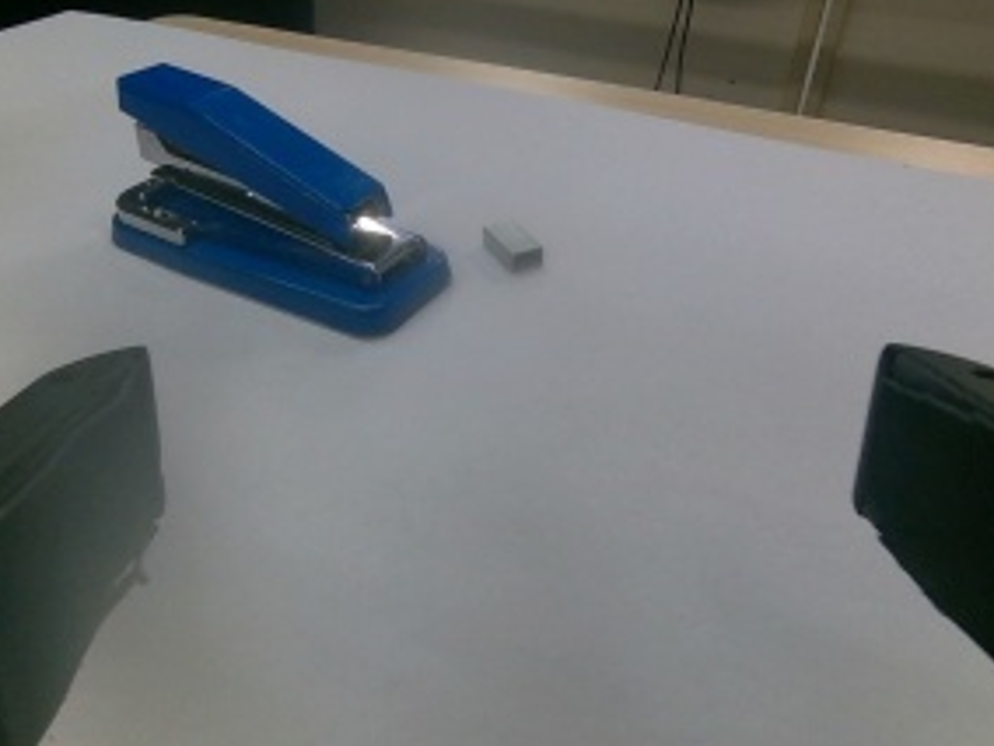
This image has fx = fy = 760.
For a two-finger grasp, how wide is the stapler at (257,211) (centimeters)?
5.9
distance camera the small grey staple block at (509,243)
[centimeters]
27.8
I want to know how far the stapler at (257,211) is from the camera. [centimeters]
26.6
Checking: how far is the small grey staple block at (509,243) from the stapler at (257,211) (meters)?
0.090
